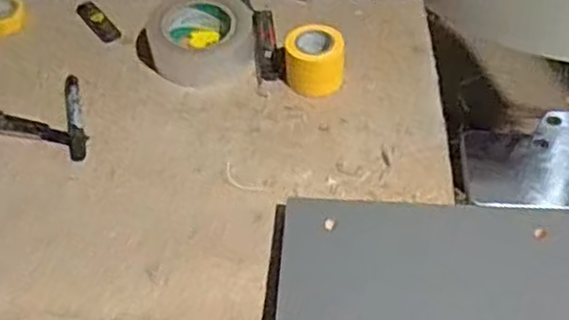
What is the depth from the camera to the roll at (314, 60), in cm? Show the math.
Edges: (314, 23), (314, 97)
True size across the line of sight ≈ 8.4 cm
Apparent size = 97 - 23 = 74 px
Focal length ≈ 720 px
Distance = focal length × true size / apparent size = 720 × 8.4 / 74 = 81.7 cm
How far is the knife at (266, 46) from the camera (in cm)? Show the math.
Edges: (263, 10), (267, 81)
True size across the line of sight ≈ 8.5 cm
Apparent size = √((267 - 263)² + (81 - 10)²) = 71 px
Distance = focal length × true size / apparent size = 720 × 8.5 / 71 = 86.2 cm
